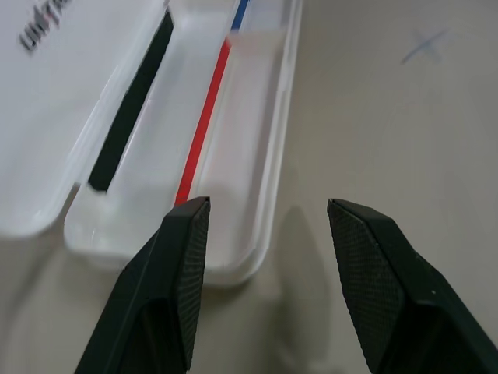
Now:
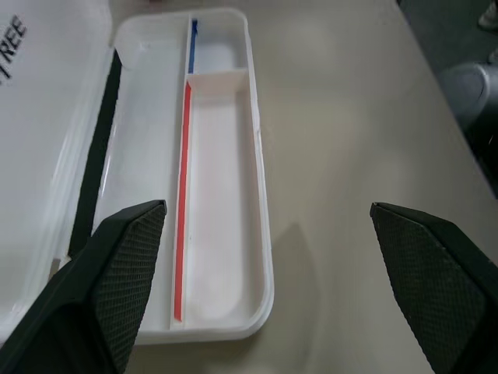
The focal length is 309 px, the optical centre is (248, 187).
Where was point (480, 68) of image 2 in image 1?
out of view
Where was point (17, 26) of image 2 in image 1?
out of view
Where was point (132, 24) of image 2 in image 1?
out of view
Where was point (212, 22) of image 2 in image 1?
out of view
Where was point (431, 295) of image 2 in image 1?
on the gripper
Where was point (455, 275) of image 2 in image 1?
on the gripper
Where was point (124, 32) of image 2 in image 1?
out of view
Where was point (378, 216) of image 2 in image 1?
on the gripper
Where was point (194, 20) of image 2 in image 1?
out of view
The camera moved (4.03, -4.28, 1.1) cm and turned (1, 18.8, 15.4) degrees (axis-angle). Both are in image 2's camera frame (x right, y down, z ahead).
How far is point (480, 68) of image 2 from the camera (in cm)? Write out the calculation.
Same point in image 1: out of view, so can't triangulate
Estimated depth ~ 33.3 cm
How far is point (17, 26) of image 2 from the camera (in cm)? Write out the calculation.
Same point in image 1: out of view, so can't triangulate
Estimated depth ~ 13.2 cm
